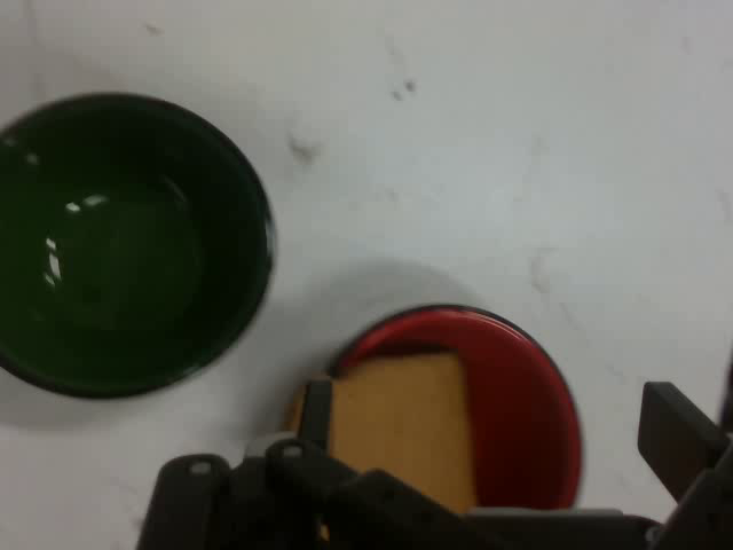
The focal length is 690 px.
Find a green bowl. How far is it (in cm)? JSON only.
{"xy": [116, 241], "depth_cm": 37.0}
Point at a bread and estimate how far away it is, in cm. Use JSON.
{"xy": [401, 425], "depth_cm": 33.9}
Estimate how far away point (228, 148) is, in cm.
35.4
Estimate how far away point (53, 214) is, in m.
0.356
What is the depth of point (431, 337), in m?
0.372
